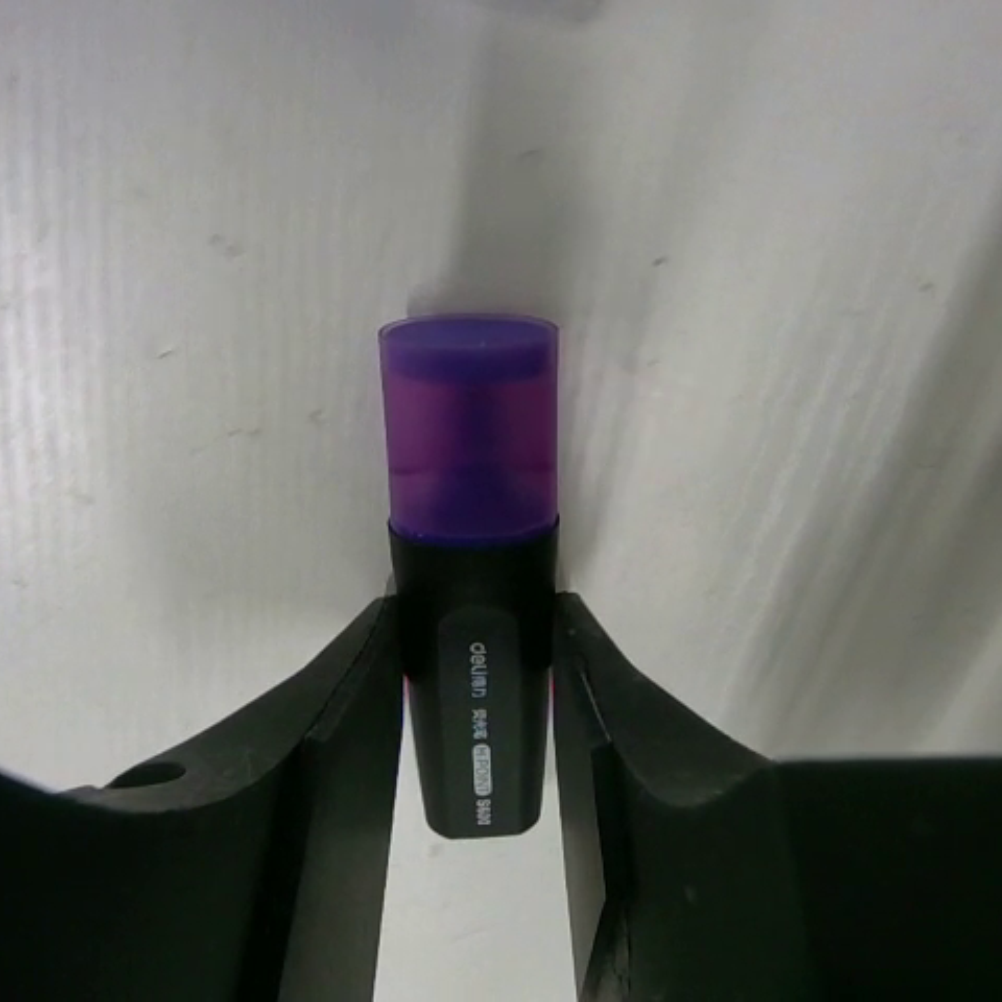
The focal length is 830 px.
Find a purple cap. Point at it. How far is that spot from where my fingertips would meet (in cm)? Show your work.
Where the fingertips would meet: at (480, 614), depth ≈ 14.9 cm
Purple cap: at (470, 380), depth ≈ 11.1 cm
Forward = object depth − fingertip depth = 11.1 − 14.9 = -3.8 cm
Right of the fingertips ≈ 0.0 cm
Down from the fingertips ≈ -3.6 cm
Distance = √(forward² + right² + down²) = √((-3.8)² + 0.0² + (-3.6)²) = 5.2 cm
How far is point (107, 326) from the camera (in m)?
0.121
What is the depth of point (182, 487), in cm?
13.5
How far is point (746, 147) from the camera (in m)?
0.120
